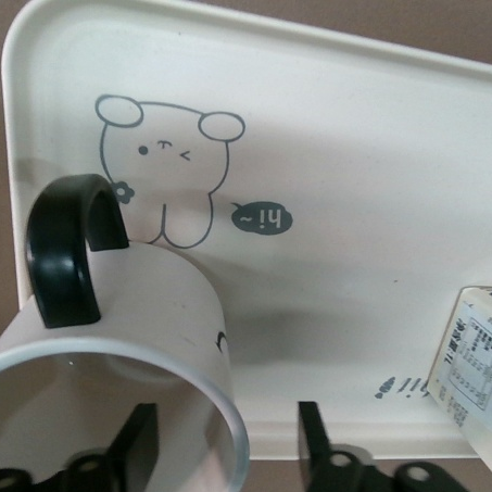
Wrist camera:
After spinning the image a full circle, would the cup lie right or left of centre?
(A) left
(B) right
Answer: (A) left
For the part of the tray located at (345, 179) to be deleted by the crop, which half of the frame should be trimmed off, right or left?
(A) right
(B) left
Answer: (A) right
Suppose the photo fades out column by column, beginning on the right. Is the black handle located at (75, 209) gone before the middle of the picture?
(A) no
(B) yes
Answer: (A) no
